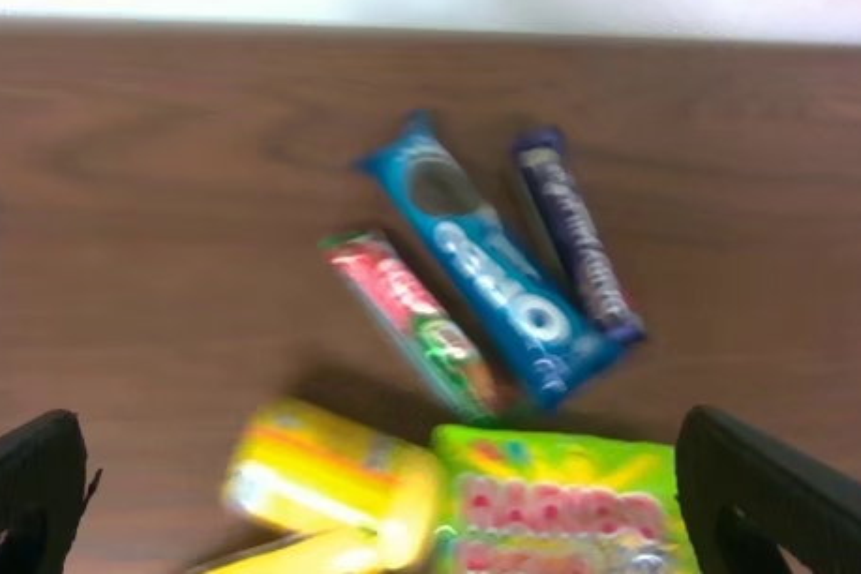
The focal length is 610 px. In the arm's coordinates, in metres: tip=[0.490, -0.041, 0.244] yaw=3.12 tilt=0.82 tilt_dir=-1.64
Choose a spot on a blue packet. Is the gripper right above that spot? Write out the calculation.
Blue packet: at (558, 351)
Spot straight below the gripper: (347, 476)
Offset right in the image ≈ 0.110 m
Offset up in the image ≈ 0.062 m
Image right, in the arm's axes = (cos(yaw), sin(yaw)) = (cos(3.12), sin(3.12)) = (-1.000, 0.022)
Image up, in the arm's axes = (-sin(yaw), cos(yaw)) = (-0.022, -1.000)
Move = offset right × image right + offset up × image up = 0.110 × (-1.000, 0.022) + 0.062 × (-0.022, -1.000) = (-0.111, -0.060) m
Target = tip + move = (0.490, -0.041) + (-0.111, -0.060) = (0.379, -0.101) m
Distance to move = √((-0.111)² + (-0.060)²) = 0.126 m
Lined up (within 0.02 m)? 0.126 ≥ 0.02, so no
